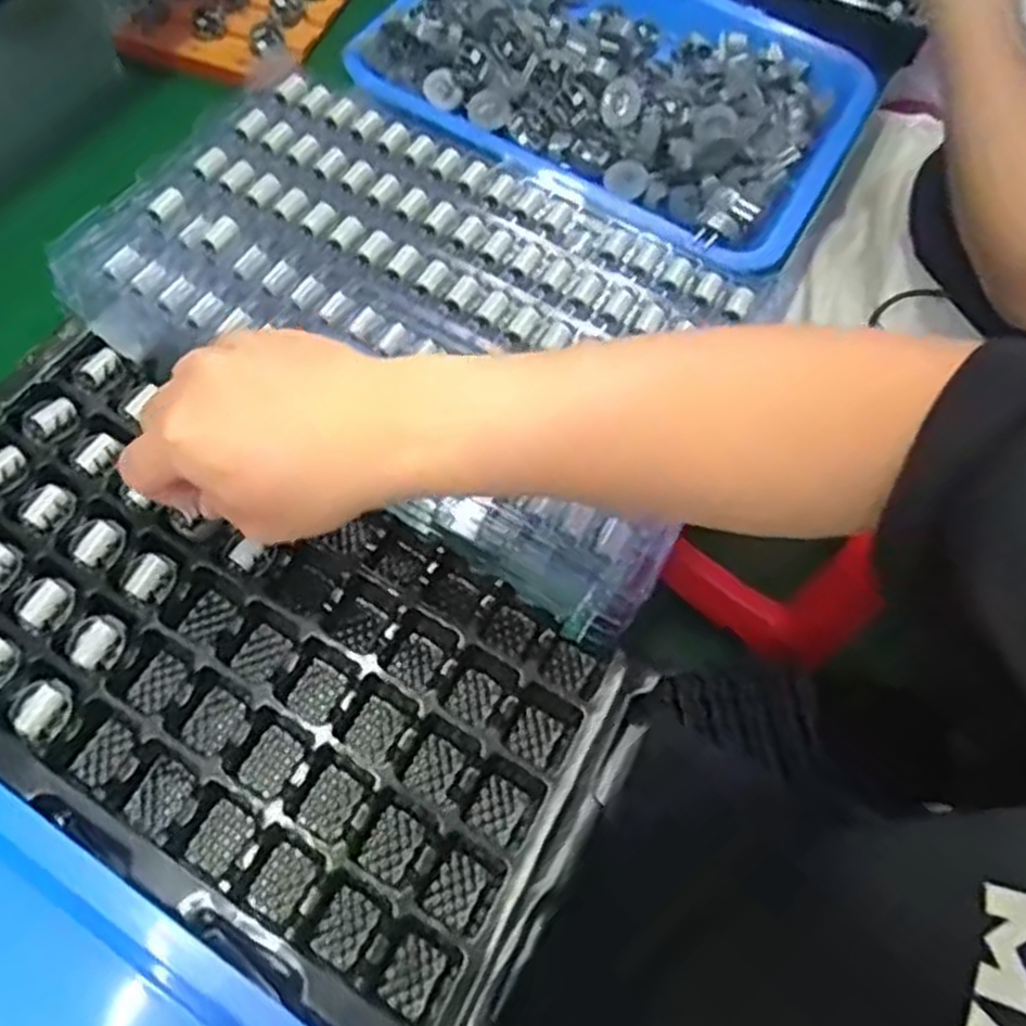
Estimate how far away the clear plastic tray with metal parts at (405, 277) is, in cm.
47.6
